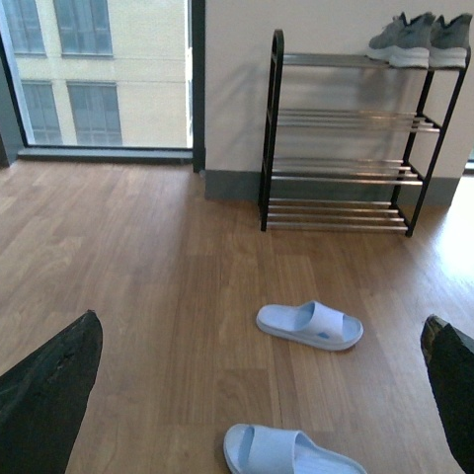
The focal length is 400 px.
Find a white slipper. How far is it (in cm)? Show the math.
Location: (314, 325)
Edge pixels: (261, 308), (361, 337)
Size in the image = √((361 - 261)² + (337 - 308)²) = 104 px
True size ≈ 22.0 cm
Depth = focal length · true size / size in the image = 400 · 22.0 / 104 = 84.6 cm
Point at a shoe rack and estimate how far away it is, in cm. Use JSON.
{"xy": [287, 211], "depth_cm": 134.8}
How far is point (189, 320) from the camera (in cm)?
89.1
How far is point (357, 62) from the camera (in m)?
1.08
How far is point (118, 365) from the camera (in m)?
0.78
